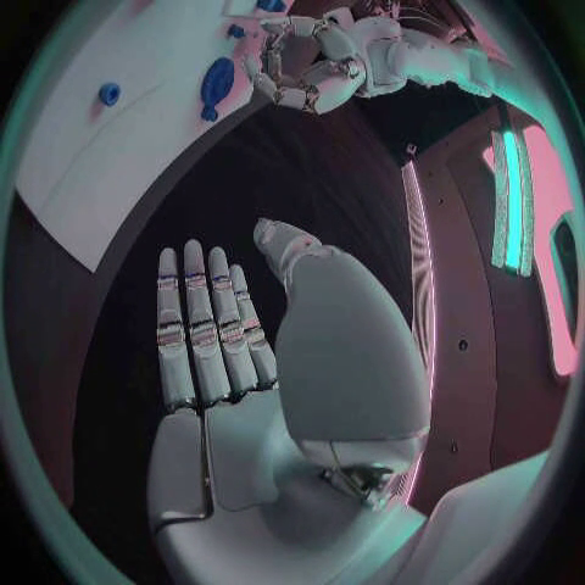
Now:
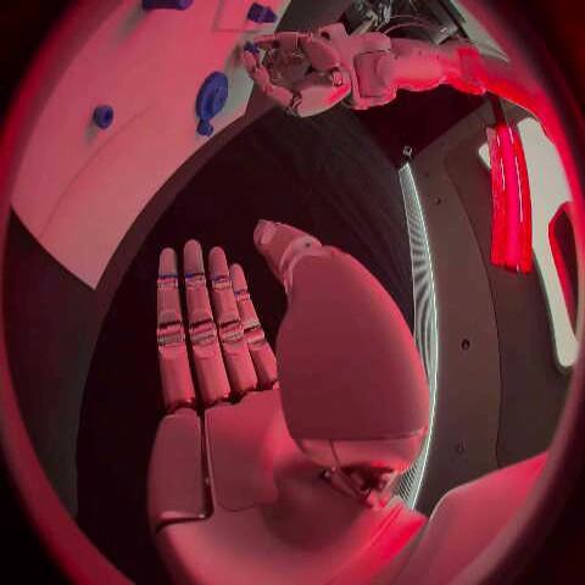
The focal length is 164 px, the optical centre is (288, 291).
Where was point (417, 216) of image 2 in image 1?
[419, 216]
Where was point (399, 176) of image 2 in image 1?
[402, 174]
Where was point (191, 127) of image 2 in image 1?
[196, 112]
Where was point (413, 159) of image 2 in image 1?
[417, 157]
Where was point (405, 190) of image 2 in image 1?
[407, 189]
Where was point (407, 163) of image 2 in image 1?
[411, 162]
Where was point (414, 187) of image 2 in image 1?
[417, 186]
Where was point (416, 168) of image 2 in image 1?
[419, 167]
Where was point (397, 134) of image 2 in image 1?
[402, 133]
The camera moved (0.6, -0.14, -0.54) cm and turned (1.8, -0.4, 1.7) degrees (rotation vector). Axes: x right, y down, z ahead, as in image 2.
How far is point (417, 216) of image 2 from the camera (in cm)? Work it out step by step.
Same point in image 1: (419, 216)
Lens distortion: too large to triangulate
Estimated depth: about 177.7 cm
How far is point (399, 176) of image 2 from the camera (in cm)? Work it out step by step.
Same point in image 1: (402, 174)
Lens distortion: too large to triangulate
Estimated depth: about 215.8 cm
